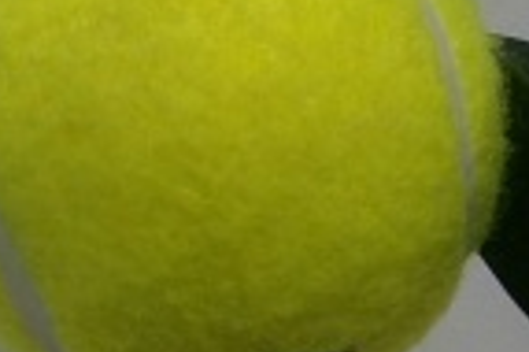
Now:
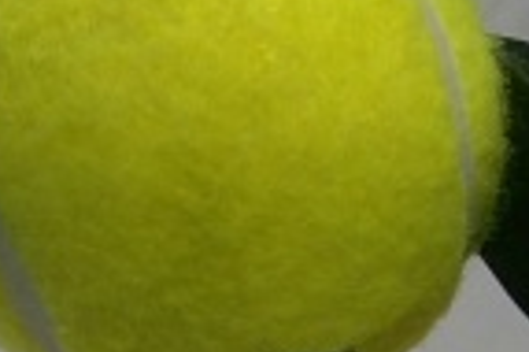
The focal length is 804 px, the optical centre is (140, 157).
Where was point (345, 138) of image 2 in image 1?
moved
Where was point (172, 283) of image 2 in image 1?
moved
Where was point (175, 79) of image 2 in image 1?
moved
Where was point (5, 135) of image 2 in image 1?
moved
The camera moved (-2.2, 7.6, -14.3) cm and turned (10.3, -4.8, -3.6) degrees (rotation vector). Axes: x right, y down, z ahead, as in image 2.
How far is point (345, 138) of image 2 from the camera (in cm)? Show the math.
Same point in image 1: it moved, so can't triangulate
Depth by eye ≈ 7.7 cm
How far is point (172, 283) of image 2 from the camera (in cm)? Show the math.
Same point in image 1: it moved, so can't triangulate
Depth by eye ≈ 8.0 cm
